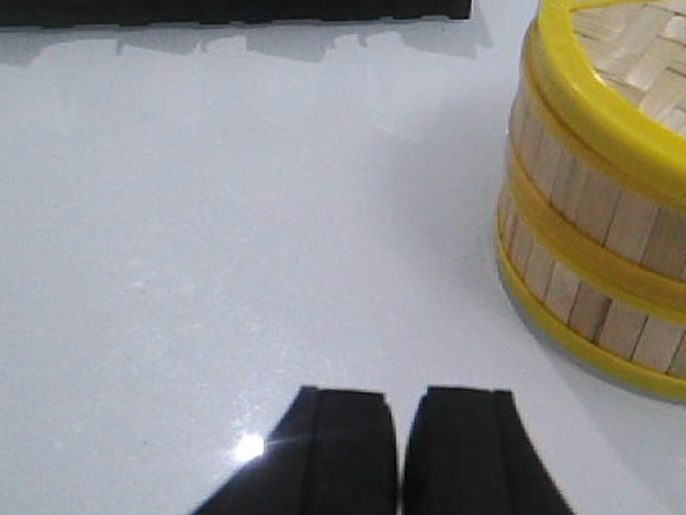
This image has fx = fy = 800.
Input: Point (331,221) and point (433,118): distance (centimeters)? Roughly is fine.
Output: 13
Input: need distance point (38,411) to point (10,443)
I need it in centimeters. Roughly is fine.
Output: 2
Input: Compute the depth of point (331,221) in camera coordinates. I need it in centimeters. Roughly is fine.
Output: 49
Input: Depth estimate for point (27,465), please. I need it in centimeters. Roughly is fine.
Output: 37
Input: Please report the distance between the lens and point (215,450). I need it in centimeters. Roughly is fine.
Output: 38
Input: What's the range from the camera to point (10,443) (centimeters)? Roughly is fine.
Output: 38
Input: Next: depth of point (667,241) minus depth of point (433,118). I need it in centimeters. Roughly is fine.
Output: -23
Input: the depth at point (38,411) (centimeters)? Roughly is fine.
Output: 39
